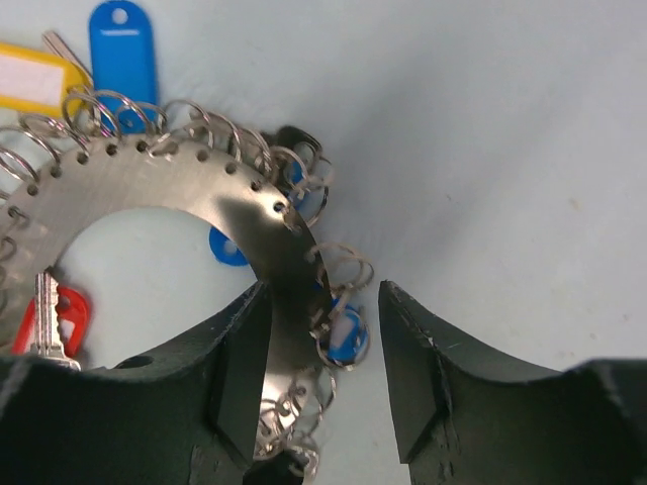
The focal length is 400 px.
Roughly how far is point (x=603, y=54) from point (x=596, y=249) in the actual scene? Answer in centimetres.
about 8.0 centimetres
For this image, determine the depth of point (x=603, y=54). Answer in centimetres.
about 15.9 centimetres
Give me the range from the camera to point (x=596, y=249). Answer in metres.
about 0.168 metres
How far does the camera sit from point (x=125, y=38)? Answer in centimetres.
about 14.5 centimetres
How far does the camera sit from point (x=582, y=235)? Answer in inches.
about 6.6 inches
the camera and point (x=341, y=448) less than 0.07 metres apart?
no
